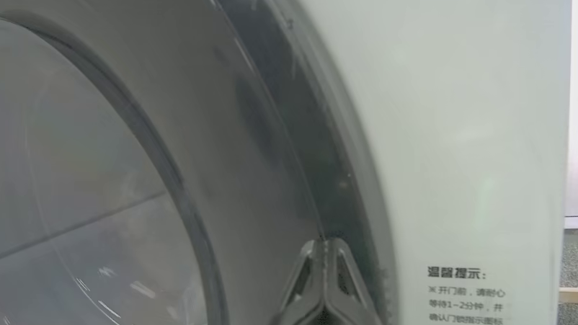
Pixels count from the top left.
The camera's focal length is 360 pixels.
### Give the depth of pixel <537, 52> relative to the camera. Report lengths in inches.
Approximately 4.6 inches.

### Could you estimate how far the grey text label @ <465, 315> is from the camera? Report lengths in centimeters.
I'd say 13.3 centimeters.

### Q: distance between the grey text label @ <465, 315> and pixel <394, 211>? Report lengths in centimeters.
About 5.5 centimeters apart.

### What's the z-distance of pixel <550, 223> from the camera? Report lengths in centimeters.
The depth is 12.1 centimeters.

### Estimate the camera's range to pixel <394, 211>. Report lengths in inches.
5.1 inches, roughly.

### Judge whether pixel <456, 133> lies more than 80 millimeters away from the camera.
yes

